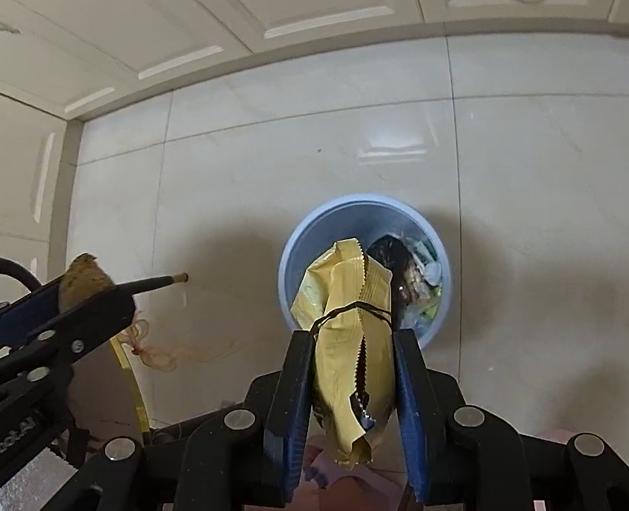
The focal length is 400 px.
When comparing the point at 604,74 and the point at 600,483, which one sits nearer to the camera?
the point at 600,483

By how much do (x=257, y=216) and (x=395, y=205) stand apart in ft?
1.482

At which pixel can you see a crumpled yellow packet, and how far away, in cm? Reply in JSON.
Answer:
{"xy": [347, 318], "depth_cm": 11.0}

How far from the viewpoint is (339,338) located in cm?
10.7

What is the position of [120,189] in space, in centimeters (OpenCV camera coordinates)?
(-59.9, -19.6, 111.7)

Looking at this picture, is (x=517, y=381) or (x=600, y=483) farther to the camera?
(x=517, y=381)

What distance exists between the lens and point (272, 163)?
909mm

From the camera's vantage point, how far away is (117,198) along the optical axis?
44.02 inches

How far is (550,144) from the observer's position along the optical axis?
0.672 m

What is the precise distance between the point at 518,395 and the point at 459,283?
25.4 centimetres

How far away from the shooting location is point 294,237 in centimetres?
57.8

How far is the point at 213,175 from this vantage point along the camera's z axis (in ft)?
3.193

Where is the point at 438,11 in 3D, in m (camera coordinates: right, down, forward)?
(0.238, -0.484, 0.660)

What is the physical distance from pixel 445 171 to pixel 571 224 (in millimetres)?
274

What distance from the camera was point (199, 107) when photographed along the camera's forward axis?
1.018m

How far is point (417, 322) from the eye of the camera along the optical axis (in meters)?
0.695

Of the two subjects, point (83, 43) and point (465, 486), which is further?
point (83, 43)

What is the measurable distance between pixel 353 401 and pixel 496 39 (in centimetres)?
89.6
